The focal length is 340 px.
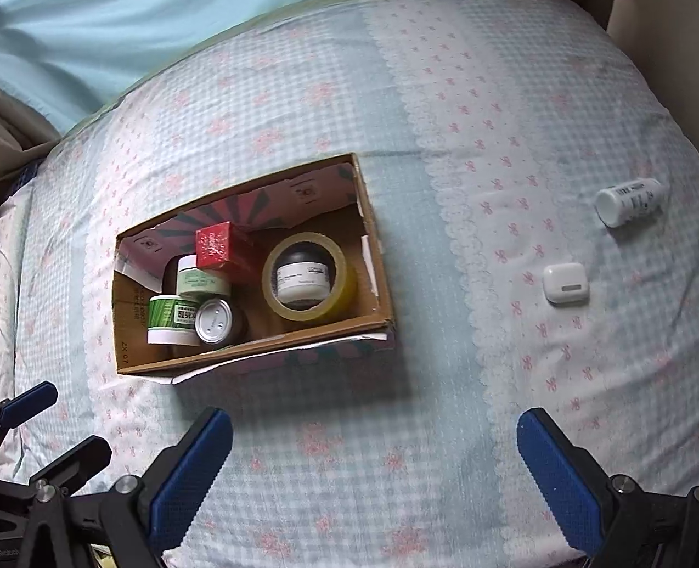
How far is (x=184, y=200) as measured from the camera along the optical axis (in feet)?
1.415

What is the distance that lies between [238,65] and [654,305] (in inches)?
27.48

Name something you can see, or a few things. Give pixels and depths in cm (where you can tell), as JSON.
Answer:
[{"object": "white earbud case", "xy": [565, 284], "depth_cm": 30.5}, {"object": "cardboard box", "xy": [241, 358], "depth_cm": 27.8}, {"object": "bedspread", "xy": [427, 105], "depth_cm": 38.3}, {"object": "blue curtain", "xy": [98, 23]}, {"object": "white bottle", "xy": [627, 201], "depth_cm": 27.6}]

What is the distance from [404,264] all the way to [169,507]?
324 millimetres

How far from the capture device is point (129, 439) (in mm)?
380

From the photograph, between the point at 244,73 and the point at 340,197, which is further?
the point at 244,73

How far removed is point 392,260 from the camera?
14.31 inches

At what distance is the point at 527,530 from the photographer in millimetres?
254

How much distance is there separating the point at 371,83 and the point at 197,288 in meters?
0.341

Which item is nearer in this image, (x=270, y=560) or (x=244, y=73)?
(x=270, y=560)

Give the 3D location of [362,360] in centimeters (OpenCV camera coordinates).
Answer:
(1.4, 7.9, 34.4)

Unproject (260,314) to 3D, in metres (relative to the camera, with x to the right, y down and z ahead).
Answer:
(-0.103, 0.034, 0.378)

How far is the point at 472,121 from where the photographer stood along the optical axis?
369mm

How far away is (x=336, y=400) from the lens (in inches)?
13.35

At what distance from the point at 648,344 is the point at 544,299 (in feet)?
0.500

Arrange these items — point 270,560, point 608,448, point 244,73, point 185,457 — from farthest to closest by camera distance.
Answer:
point 244,73 → point 270,560 → point 608,448 → point 185,457

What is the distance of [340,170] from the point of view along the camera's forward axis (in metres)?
0.311

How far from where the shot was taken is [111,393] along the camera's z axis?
0.403m
